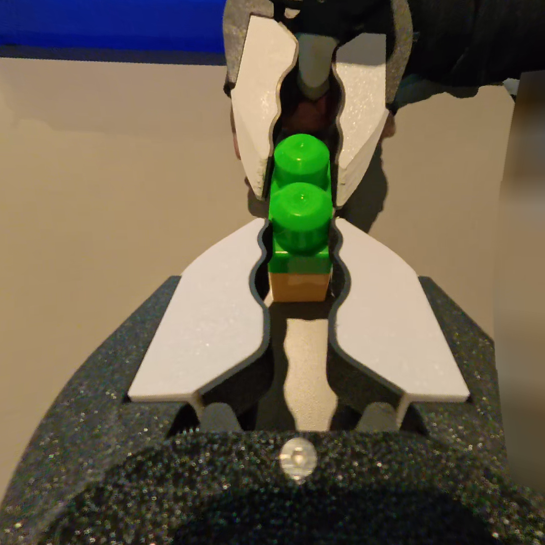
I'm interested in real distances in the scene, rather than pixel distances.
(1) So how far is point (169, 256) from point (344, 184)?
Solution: Around 12.3cm
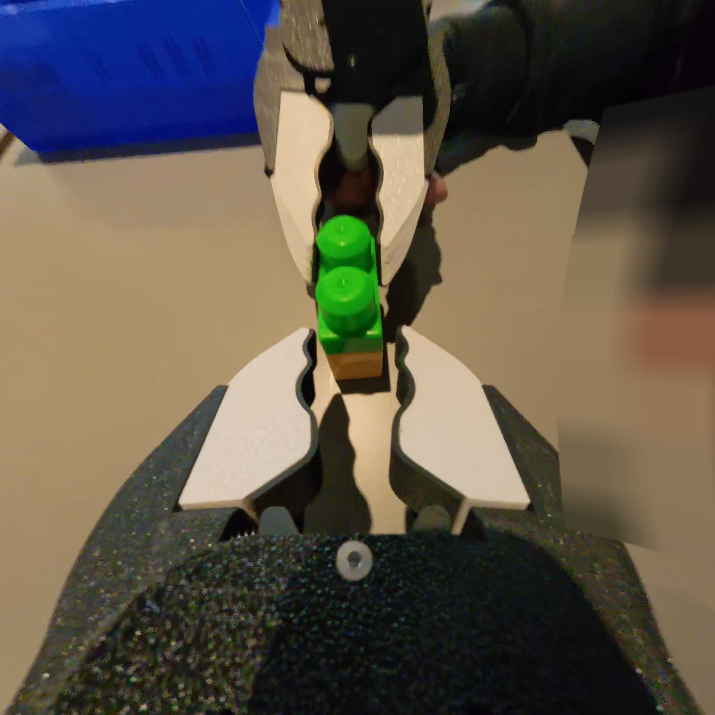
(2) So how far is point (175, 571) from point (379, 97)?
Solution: Around 20.9cm
